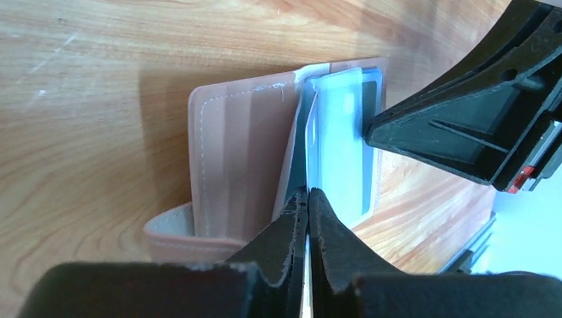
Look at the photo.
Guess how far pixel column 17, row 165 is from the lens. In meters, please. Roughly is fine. The camera sees pixel column 17, row 165 at a depth of 0.10 meters.
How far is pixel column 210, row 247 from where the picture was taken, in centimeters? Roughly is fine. From where the picture was taken, pixel column 210, row 247 is about 11 centimeters away.
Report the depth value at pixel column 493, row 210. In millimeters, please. Pixel column 493, row 210 sits 735 millimeters from the camera.
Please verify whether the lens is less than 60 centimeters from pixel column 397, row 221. yes
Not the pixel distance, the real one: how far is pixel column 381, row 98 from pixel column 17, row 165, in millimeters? Going straight from pixel column 381, row 98 to pixel column 17, row 165 covers 182 millimeters.
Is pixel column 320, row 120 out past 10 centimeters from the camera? yes
